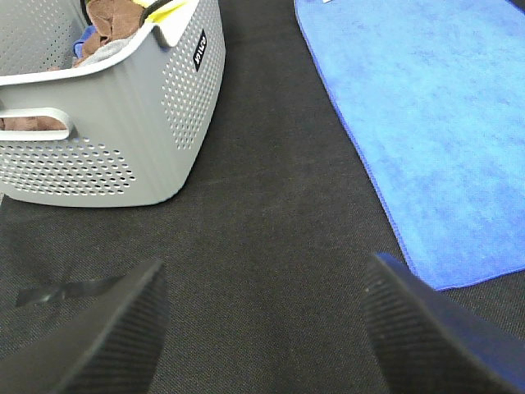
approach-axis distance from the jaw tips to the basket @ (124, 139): 253 millimetres
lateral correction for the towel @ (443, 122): Right
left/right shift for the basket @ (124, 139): Left 119 millimetres
